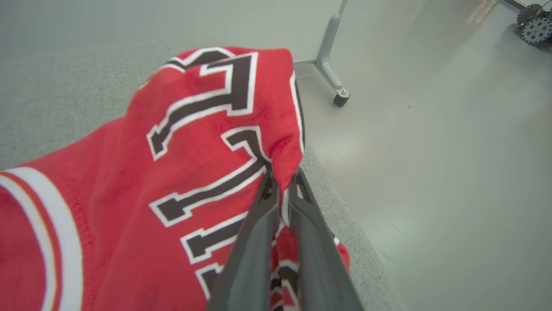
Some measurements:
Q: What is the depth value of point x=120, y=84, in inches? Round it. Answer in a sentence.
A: Looking through the camera, point x=120, y=84 is about 9 in away.
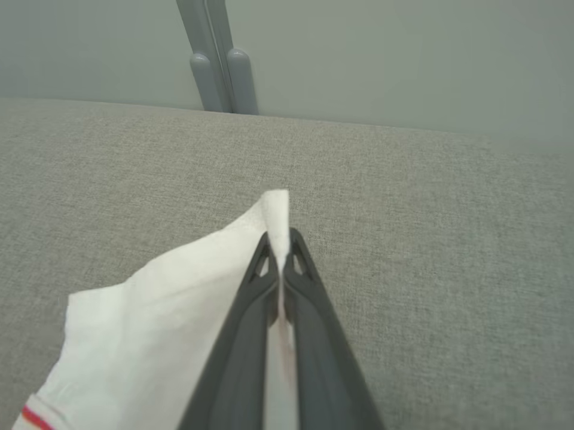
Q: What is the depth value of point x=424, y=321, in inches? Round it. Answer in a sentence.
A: Looking through the camera, point x=424, y=321 is about 6 in away.
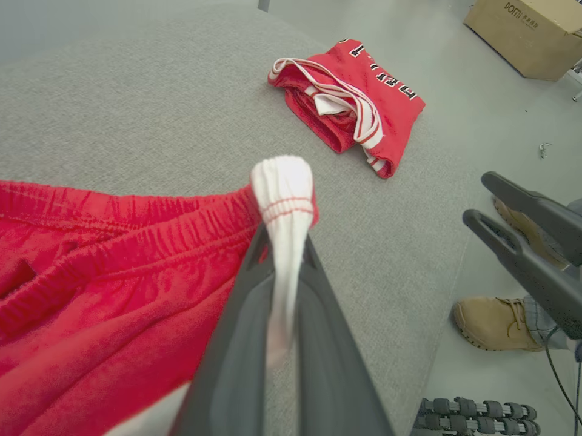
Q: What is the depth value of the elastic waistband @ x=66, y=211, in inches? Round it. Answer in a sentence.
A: Looking through the camera, the elastic waistband @ x=66, y=211 is about 8 in away.
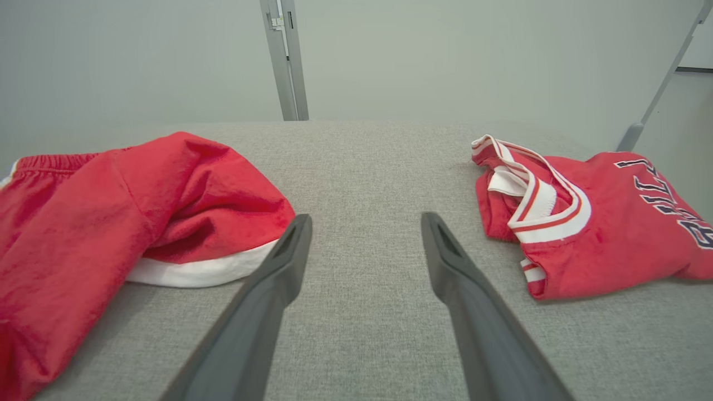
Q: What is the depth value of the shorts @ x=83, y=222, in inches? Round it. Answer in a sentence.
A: Looking through the camera, the shorts @ x=83, y=222 is about 7 in away.
